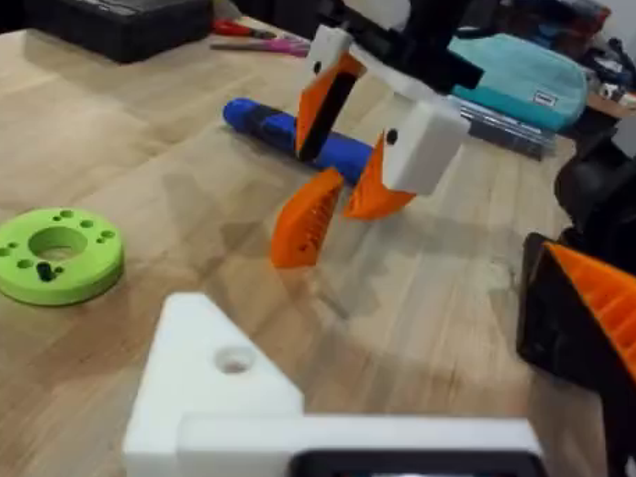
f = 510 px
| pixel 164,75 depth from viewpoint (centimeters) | 67.1 |
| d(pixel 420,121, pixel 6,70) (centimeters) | 52.1 |
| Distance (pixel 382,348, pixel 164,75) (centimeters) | 48.6 |
